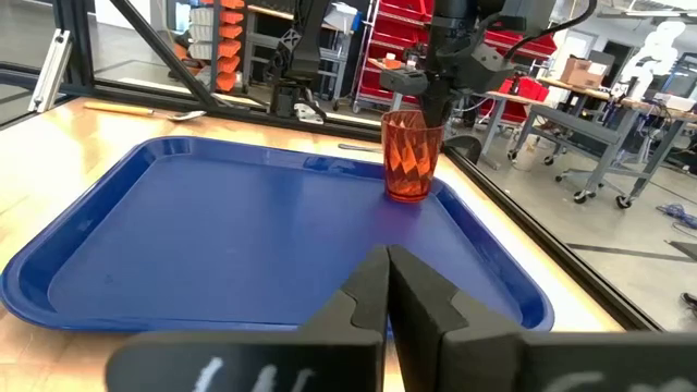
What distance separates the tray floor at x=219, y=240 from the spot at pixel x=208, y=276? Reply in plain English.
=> The Euclidean distance from the tray floor at x=219, y=240 to the spot at pixel x=208, y=276 measures 5.2cm.
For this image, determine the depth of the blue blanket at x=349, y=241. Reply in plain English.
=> There isn't a blue blanket in this view.
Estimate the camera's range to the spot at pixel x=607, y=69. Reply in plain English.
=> The estimated depth of the spot at pixel x=607, y=69 from the camera is 326.2cm.
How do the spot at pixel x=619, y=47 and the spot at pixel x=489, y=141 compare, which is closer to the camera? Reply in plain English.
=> Between the spot at pixel x=619, y=47 and the spot at pixel x=489, y=141, the one more in the foreground is the spot at pixel x=489, y=141.
